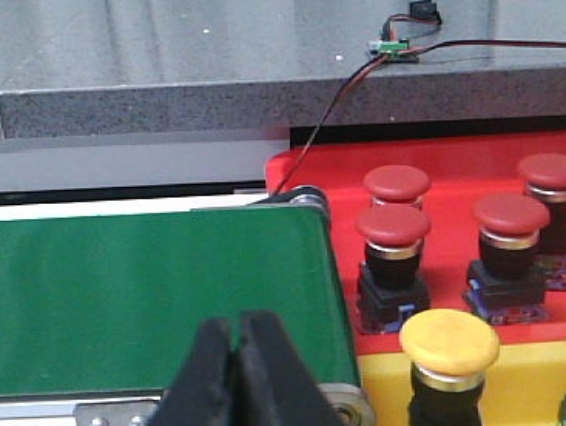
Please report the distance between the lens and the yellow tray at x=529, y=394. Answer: The yellow tray at x=529, y=394 sits about 37.1 centimetres away.
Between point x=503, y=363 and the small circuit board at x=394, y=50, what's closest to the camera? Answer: Point x=503, y=363, it seems.
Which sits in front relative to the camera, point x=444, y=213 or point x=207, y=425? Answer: Going with point x=207, y=425.
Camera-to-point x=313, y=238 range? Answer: Close to 39.9 centimetres.
